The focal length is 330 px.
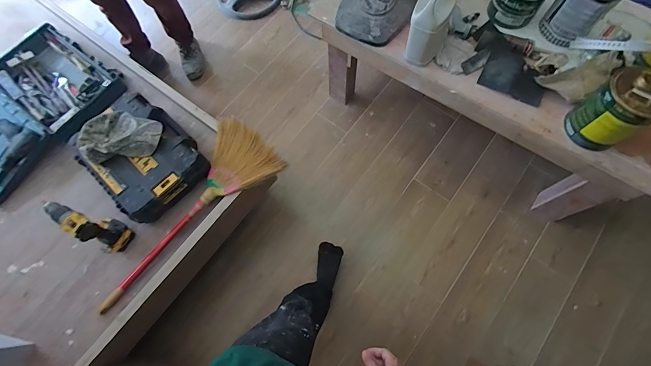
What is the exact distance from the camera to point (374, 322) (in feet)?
4.502

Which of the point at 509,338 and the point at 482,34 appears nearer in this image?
the point at 482,34

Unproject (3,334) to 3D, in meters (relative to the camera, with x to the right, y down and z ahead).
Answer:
(-0.936, 0.440, 0.970)

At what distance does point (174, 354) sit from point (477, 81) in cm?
148.5

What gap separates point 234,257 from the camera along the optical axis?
4.875 feet

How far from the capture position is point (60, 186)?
3.805 feet

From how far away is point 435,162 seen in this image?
63.08 inches

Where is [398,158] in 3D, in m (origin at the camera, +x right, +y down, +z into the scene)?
(0.352, -0.120, 1.614)

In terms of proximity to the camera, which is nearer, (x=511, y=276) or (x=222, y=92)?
(x=511, y=276)

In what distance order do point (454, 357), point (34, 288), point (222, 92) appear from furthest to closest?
point (222, 92), point (454, 357), point (34, 288)

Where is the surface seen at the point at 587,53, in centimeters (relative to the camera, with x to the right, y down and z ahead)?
(79.4, -39.2, 101.1)

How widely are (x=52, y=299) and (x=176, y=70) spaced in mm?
1192

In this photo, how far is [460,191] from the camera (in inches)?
61.22

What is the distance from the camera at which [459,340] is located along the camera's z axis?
1.358 meters

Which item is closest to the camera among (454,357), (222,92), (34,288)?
(34,288)

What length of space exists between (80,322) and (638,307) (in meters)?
2.037

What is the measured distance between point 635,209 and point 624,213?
0.047m

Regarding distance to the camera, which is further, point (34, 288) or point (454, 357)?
point (454, 357)

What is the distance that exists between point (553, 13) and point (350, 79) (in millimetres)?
792

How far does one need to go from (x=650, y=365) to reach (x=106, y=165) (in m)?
2.152

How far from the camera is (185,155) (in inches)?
44.19

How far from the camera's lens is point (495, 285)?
1415 mm

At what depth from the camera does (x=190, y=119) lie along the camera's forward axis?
1305 mm
